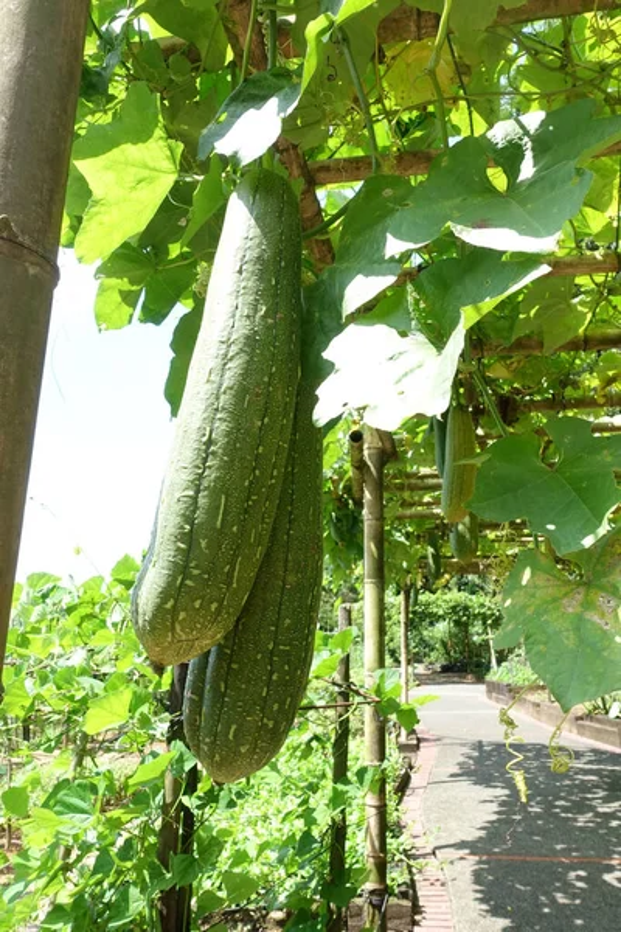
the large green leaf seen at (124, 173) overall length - 0.21 metres
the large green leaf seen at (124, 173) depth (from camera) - 1.53 metres
